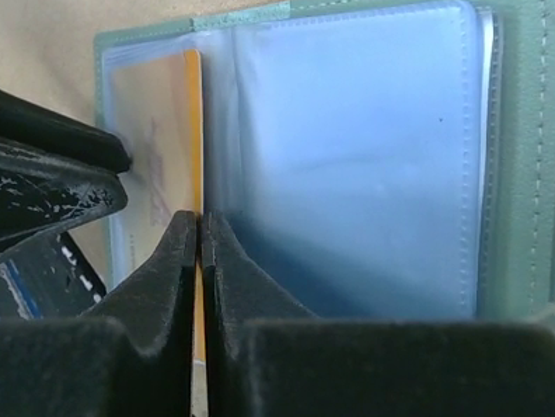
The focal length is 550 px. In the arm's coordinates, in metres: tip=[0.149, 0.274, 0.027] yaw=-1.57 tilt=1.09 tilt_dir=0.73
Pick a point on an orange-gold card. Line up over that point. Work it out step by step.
Orange-gold card: at (159, 110)
Going straight down, the gripper lands at: (246, 211)
Error right in the image ~ -0.029 m
Error up in the image ~ 0.028 m
Image right, in the arm's axes = (cos(yaw), sin(yaw)) = (cos(-1.57), sin(-1.57)) = (0.001, -1.000)
Image up, in the arm's axes = (-sin(yaw), cos(yaw)) = (1.000, 0.001)
Move = error right * image right + error up * image up = -0.029 * (0.001, -1.000) + 0.028 * (1.000, 0.001) = (0.028, 0.029) m
New position = tip + move = (0.149, 0.274) + (0.028, 0.029) = (0.177, 0.303) m
Length of the move = sqrt(0.028**2 + 0.029**2) = 0.040 m
Lined up to begin with (within 0.02 m)? 0.040 >= 0.02, so no
